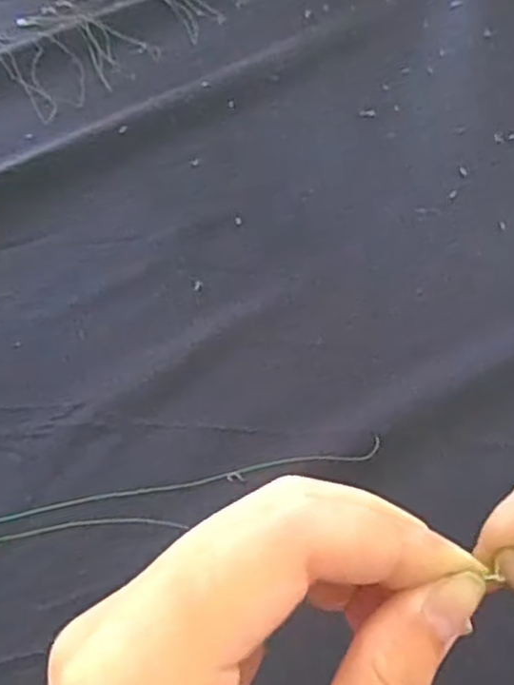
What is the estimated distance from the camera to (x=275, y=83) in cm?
60.1

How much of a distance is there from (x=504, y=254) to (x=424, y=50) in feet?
0.834

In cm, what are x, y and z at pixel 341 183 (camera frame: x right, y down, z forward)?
(5.8, -10.7, 51.5)

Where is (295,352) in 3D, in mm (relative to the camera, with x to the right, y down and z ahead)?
(22, 6, 422)

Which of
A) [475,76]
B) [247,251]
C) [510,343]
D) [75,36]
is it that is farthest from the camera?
[75,36]

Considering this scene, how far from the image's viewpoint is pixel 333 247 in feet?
1.546

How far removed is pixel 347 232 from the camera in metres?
0.480

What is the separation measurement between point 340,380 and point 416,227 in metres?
0.131

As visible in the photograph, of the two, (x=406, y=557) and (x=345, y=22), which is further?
(x=345, y=22)

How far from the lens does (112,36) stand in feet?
2.159

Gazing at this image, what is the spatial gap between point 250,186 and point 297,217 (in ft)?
0.143

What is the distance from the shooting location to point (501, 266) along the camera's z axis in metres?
0.446

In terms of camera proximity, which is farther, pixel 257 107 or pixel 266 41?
pixel 266 41

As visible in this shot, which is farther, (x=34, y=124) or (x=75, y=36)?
(x=75, y=36)

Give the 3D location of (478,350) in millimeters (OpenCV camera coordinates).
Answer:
(123, 5, 409)

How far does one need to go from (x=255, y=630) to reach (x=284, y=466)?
24.7cm

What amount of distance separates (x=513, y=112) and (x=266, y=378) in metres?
0.302

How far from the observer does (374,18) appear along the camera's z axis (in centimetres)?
67.1

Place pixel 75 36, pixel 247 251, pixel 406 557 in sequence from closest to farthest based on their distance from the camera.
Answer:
pixel 406 557 → pixel 247 251 → pixel 75 36

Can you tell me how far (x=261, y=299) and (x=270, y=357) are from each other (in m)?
0.043

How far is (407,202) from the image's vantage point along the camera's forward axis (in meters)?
0.500

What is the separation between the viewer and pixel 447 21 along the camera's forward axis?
660 millimetres

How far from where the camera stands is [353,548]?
12.9cm
